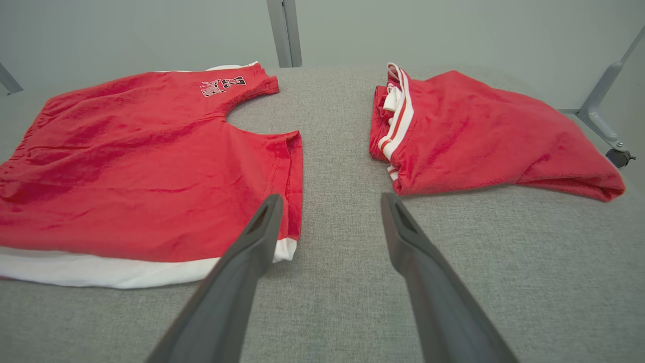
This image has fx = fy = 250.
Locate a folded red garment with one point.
<478, 131>
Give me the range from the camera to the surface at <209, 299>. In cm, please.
6.2 centimeters
